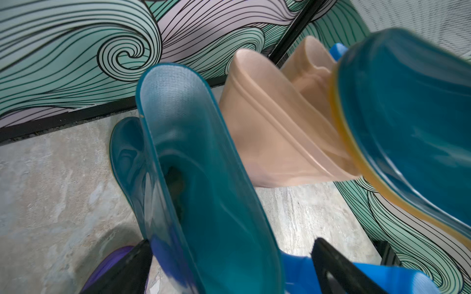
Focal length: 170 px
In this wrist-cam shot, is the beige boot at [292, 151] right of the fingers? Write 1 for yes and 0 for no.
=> 1
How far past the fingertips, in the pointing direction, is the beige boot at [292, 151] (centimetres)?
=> Around 9.2 cm.
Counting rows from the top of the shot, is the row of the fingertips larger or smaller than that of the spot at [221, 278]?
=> Smaller.
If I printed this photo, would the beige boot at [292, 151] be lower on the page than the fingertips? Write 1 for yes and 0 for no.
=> 0.
